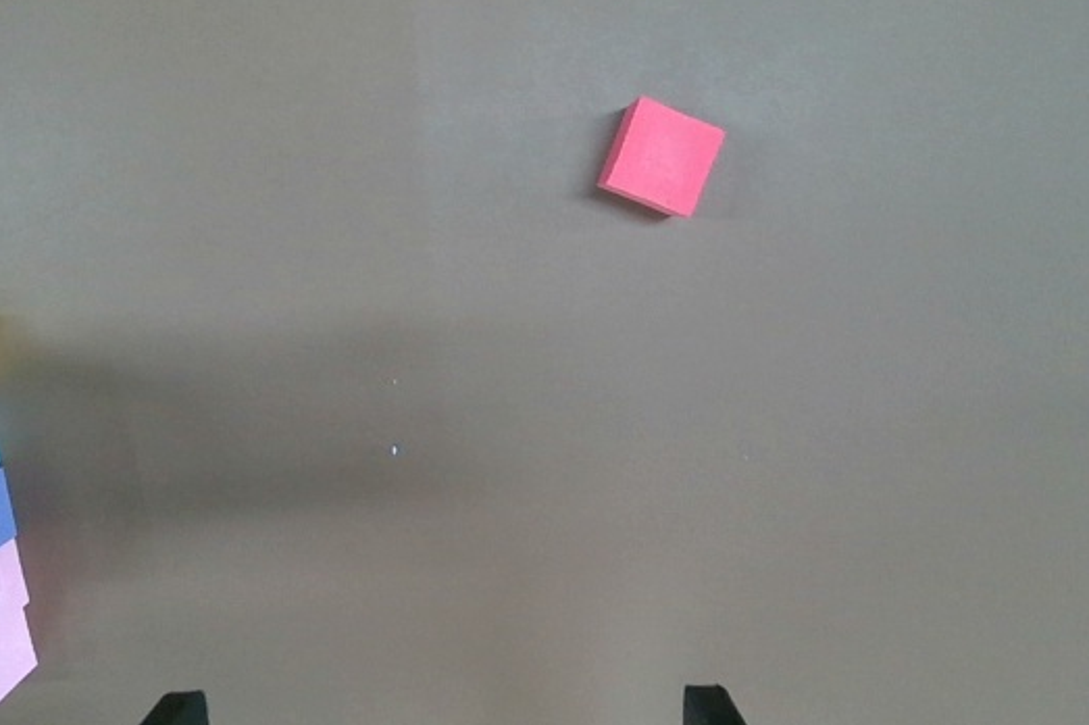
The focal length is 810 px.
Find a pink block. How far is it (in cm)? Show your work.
Pixel: (665, 151)
Opposite edges: (614, 138), (707, 176)
Span in the image = √((707 - 614)² + (176 - 138)²) = 100 px
Real span ≈ 6.6 cm
Depth = focal length · real span / span in the image = 810 · 6.6 / 100 = 53.5 cm
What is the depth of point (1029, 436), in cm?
62.9
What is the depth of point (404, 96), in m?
0.57
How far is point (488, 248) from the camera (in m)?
0.60
